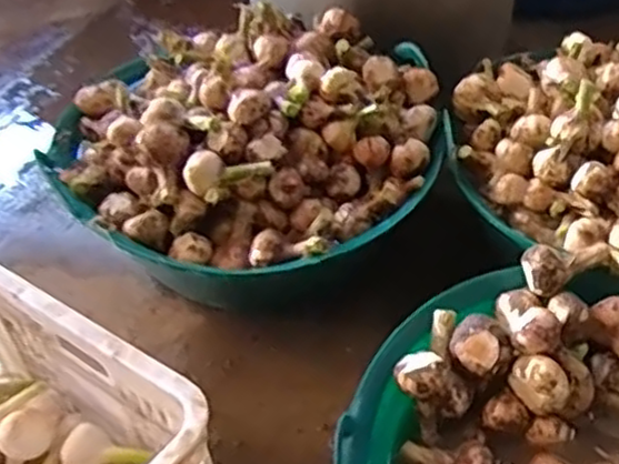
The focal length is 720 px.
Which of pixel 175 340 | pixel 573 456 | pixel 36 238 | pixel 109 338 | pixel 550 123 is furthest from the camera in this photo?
pixel 36 238

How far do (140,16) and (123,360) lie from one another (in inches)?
56.01

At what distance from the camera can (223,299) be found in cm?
106.4

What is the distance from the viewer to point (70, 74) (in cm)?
174.2

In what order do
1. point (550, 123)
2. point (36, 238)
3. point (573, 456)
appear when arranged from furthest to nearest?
point (36, 238)
point (550, 123)
point (573, 456)

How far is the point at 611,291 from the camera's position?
2.601ft

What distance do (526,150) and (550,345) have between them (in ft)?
1.053

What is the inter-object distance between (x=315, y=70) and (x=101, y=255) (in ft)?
1.537

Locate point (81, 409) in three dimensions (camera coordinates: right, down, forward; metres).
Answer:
(-0.232, 0.187, 0.826)

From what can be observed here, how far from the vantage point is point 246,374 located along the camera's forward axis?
3.250 feet

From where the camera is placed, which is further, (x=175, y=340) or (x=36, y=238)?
(x=36, y=238)

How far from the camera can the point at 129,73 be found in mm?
1320

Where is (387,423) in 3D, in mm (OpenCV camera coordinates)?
(83, 200, 753)

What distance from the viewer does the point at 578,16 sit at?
5.337ft

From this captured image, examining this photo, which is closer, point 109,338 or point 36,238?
point 109,338

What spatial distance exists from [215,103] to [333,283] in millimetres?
292

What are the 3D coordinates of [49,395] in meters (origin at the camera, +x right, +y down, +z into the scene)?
(-0.251, 0.164, 0.787)

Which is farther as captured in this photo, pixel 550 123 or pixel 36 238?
pixel 36 238

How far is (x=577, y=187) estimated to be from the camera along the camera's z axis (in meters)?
0.872

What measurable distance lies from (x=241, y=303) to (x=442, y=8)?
635mm

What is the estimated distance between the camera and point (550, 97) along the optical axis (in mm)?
1006

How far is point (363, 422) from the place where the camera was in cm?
73.0

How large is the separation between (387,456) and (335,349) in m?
0.259
